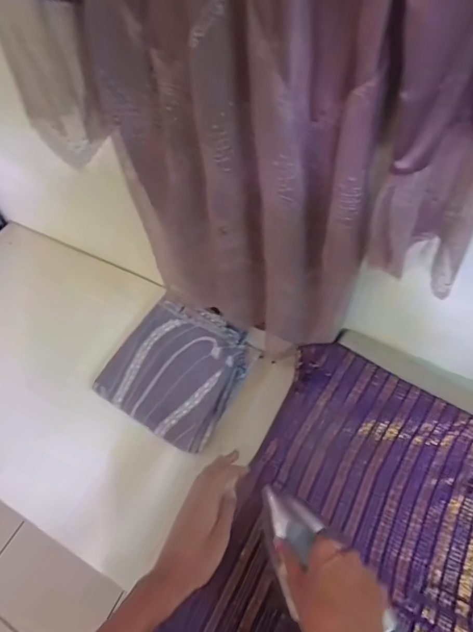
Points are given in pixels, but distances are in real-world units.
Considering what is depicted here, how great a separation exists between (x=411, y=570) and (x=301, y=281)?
0.391 metres

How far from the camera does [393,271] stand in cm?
46.4

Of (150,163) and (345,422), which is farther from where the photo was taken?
(345,422)

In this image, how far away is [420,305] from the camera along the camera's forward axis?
87.9cm

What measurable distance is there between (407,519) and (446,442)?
12.1 cm

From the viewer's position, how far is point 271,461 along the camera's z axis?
1.909ft

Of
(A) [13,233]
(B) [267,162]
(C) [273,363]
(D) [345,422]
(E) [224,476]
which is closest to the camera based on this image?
(B) [267,162]

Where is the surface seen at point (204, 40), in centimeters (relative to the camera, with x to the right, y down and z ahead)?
(-2.9, -24.6, 37.2)

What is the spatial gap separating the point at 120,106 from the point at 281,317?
38.6cm

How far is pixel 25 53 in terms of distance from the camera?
0.453 meters

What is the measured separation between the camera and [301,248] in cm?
54.7

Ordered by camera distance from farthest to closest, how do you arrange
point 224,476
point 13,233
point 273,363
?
1. point 13,233
2. point 273,363
3. point 224,476

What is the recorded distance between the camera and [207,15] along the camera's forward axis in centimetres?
35.3

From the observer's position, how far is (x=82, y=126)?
53.1 centimetres

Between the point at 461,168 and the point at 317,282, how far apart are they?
0.777ft

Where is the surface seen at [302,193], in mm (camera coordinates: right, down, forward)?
(75, -139, 472)

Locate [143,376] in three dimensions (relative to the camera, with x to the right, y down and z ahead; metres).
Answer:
(-0.177, 0.115, 0.792)

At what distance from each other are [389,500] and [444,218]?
36.7 cm

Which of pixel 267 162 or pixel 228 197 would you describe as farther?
pixel 228 197

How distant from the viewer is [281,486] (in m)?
0.558

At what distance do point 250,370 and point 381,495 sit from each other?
1.071 feet

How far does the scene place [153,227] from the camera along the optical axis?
0.650m

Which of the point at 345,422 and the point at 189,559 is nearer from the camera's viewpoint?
the point at 189,559
